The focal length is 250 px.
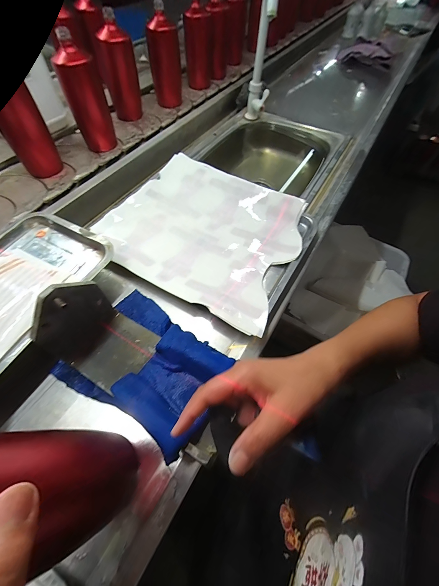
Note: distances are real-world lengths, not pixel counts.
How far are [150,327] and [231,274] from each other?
16.6cm

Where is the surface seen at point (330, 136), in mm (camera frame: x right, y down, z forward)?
(321, -453, 739)

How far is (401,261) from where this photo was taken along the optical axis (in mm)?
1035

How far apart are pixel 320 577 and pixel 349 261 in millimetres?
974

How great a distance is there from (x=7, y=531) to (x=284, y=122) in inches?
38.23

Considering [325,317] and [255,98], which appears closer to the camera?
[255,98]

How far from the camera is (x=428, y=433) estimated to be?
0.582 ft

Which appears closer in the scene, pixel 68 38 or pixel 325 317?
pixel 68 38

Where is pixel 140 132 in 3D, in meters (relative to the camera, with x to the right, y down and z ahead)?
(-0.214, -0.431, 0.687)

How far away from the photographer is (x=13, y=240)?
43.5 cm

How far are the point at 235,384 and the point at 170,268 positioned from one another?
0.28 m

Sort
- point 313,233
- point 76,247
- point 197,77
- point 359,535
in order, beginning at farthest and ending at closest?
point 197,77
point 313,233
point 76,247
point 359,535

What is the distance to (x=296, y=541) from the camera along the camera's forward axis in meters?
0.25

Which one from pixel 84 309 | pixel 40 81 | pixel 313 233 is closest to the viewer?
pixel 84 309

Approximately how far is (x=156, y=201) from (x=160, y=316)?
0.28 metres

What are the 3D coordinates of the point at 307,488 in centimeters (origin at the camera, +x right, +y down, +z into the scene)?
(9.2, 20.3, 26.5)

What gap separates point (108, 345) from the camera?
378 millimetres

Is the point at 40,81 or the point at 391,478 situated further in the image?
the point at 40,81

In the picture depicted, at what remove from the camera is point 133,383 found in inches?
12.66

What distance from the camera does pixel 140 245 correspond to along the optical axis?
1.565ft

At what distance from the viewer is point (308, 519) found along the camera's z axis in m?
0.25

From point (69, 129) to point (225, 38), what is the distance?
613 millimetres

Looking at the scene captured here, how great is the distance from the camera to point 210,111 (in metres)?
0.82
